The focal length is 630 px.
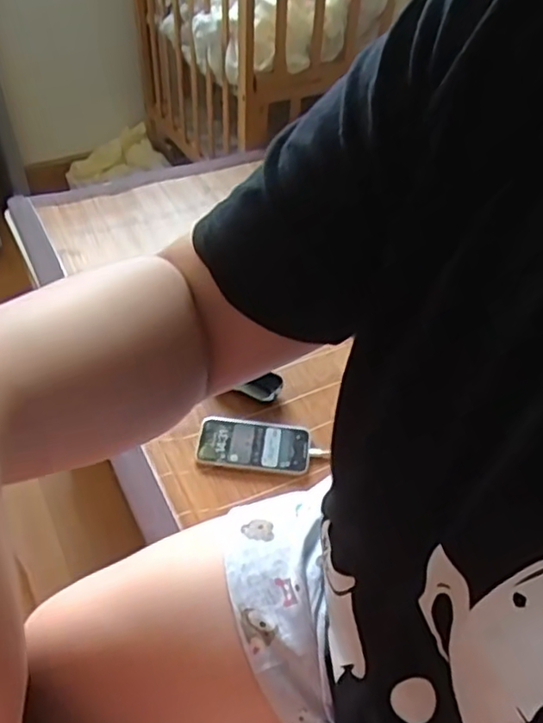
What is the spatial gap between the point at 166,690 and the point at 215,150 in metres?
1.720

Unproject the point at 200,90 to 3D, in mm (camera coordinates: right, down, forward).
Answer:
(-202, -771, 1787)

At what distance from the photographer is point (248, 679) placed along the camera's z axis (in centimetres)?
53.2

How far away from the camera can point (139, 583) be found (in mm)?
562

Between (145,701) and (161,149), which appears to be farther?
(161,149)

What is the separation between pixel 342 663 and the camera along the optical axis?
40.0cm

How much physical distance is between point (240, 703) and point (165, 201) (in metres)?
0.981

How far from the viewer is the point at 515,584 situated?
0.255 meters

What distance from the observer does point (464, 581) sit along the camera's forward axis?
272 mm

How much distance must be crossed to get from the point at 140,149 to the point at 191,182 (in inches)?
40.76

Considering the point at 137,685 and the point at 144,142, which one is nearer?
the point at 137,685

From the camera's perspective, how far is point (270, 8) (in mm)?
1547

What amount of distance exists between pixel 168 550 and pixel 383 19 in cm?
136.2

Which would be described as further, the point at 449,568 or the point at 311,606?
the point at 311,606

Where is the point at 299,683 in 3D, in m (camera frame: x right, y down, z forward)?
(0.023, 0.261, 0.506)

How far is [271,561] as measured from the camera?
55.2cm

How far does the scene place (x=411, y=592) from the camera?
0.975 ft

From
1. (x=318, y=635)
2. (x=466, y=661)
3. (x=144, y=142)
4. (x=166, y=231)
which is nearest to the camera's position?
(x=466, y=661)

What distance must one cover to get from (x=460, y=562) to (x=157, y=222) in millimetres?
1045

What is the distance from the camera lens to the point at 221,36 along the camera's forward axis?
1596mm

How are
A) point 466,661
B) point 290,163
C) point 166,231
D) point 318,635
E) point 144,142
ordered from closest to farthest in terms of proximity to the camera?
point 466,661 < point 290,163 < point 318,635 < point 166,231 < point 144,142

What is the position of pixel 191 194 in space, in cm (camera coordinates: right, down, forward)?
(-16.3, -34.0, 128.2)

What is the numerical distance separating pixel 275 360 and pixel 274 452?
466 mm
